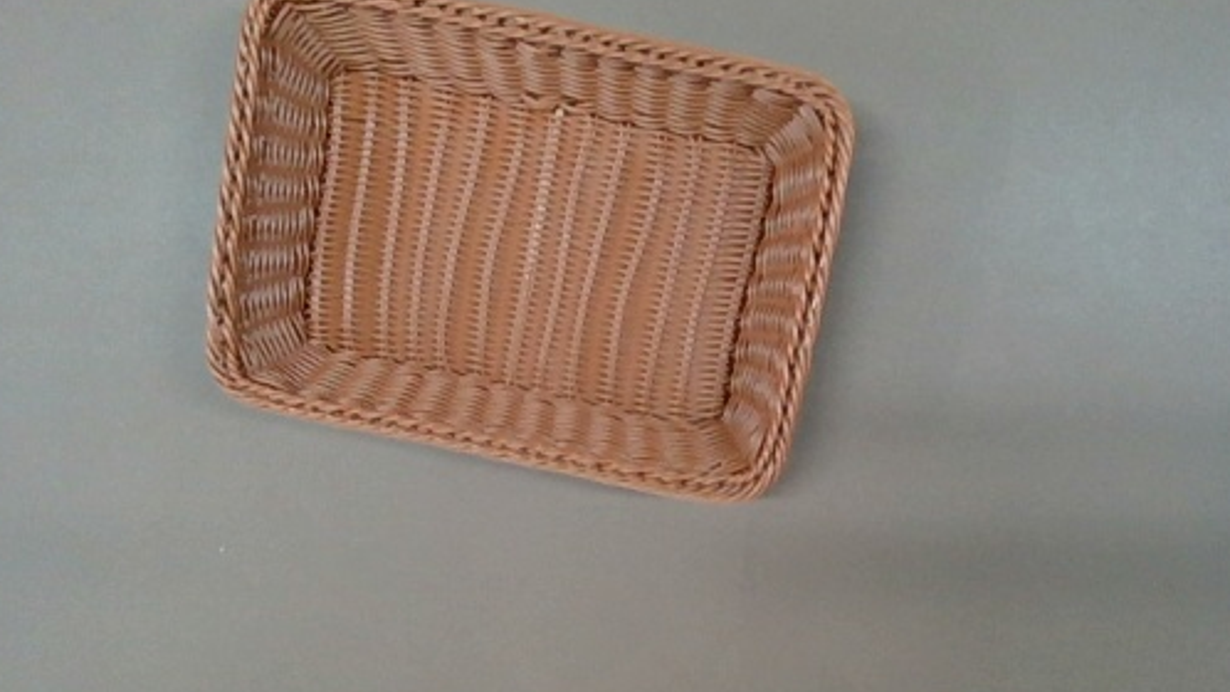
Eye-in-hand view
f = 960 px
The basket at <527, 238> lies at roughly 23.4 inches from the camera.
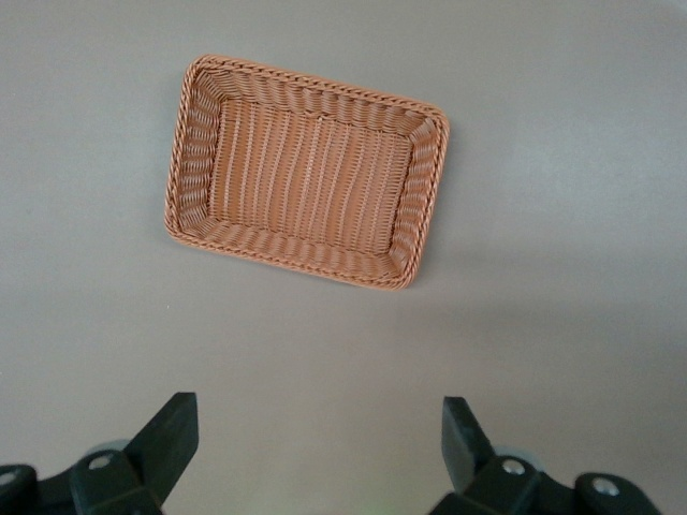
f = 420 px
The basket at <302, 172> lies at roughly 23.3 inches from the camera.
